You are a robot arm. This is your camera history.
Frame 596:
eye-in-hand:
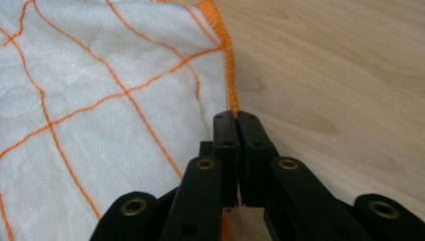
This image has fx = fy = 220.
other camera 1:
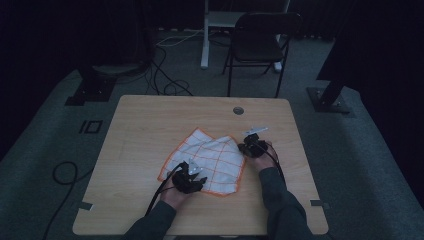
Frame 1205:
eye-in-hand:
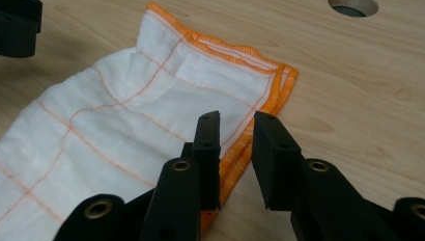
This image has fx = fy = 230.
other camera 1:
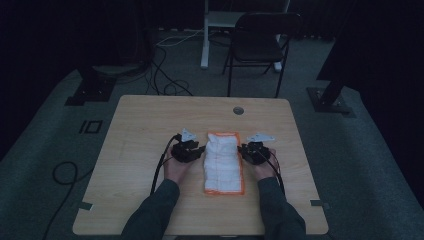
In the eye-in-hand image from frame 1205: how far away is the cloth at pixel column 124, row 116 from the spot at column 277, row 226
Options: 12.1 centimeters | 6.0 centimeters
12.1 centimeters
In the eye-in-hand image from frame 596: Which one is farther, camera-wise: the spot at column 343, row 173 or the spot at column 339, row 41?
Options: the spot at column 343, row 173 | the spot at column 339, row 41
the spot at column 339, row 41
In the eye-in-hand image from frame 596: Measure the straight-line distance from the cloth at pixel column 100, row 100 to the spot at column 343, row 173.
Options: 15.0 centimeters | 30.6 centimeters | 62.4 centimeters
15.0 centimeters
